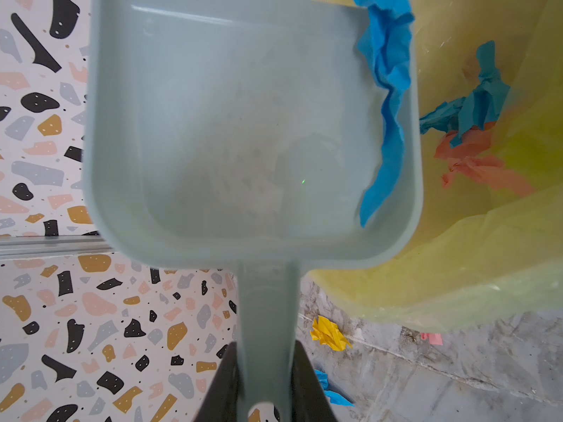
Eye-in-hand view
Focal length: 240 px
Checking: how far is the surface at (139, 41) from my camera right now, in centimeters?
Answer:
9.2 centimeters
Hey, which is nearer the camera, the surface at (239, 118) or the surface at (10, 53)?
Answer:
The surface at (239, 118)
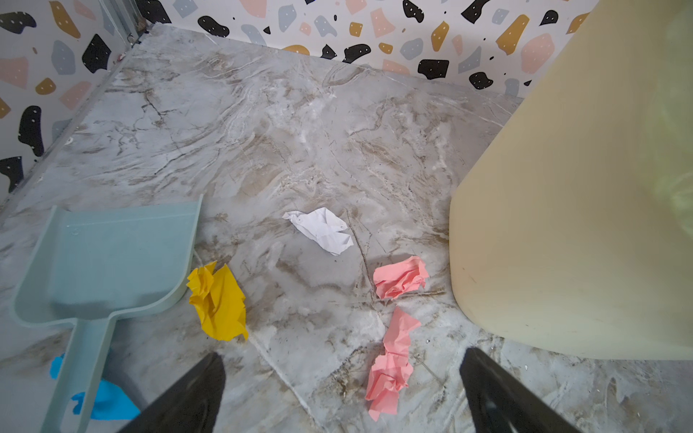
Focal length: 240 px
Checking: how far is the dustpan at (112, 263) from my camera right now, in centimeters?
Answer:
22.6 centimeters
Hey, which is nearer the camera, the surface at (107, 258) or the surface at (447, 22)?
Answer:
The surface at (107, 258)
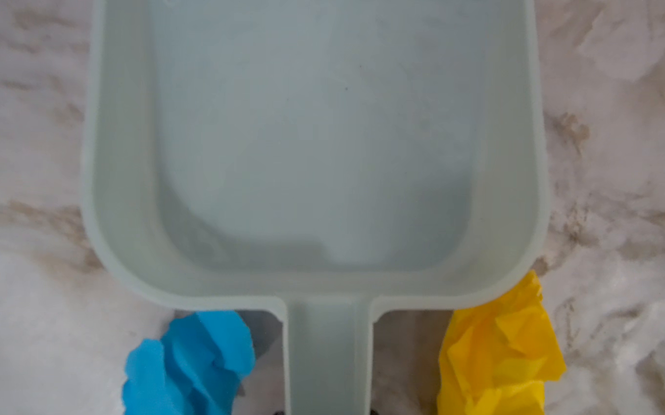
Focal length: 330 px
Checking: how far is the surface at (35, 263) from my camera right now, in centimeters?
Answer:
9.8 centimeters
Hey, which is nearer the camera, the pale grey dustpan at (316, 114) or the blue scrap at (184, 394)?
Answer:
The blue scrap
